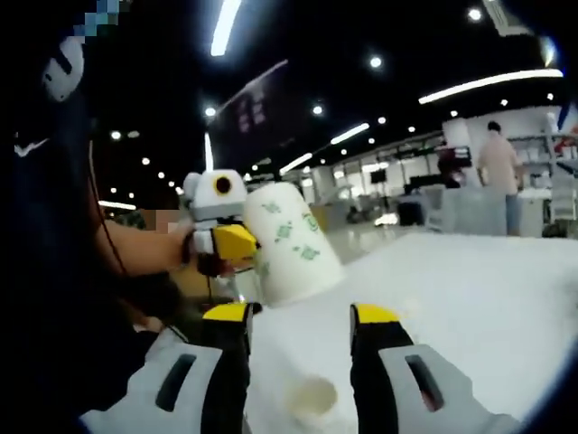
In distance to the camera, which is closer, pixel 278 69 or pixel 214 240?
pixel 214 240

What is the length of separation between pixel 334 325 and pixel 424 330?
238mm

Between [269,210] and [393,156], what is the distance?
6.318 metres

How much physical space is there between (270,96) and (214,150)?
0.437 m

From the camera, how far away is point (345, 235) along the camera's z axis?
4.879 m

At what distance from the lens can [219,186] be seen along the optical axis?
228 millimetres

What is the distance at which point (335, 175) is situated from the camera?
6.161m

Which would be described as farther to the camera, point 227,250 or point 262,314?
point 262,314

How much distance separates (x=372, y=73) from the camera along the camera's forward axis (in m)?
2.197

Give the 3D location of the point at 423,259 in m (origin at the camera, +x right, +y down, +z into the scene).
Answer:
(0.534, 0.172, 0.681)

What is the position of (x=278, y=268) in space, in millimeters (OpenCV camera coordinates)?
(-13, 32, 122)

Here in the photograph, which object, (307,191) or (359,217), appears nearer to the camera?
(359,217)

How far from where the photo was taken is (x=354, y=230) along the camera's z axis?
517.2 cm

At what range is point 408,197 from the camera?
3.928m

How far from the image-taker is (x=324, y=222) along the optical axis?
5485 millimetres

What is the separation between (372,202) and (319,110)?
3734mm

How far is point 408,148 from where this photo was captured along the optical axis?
492.5 cm
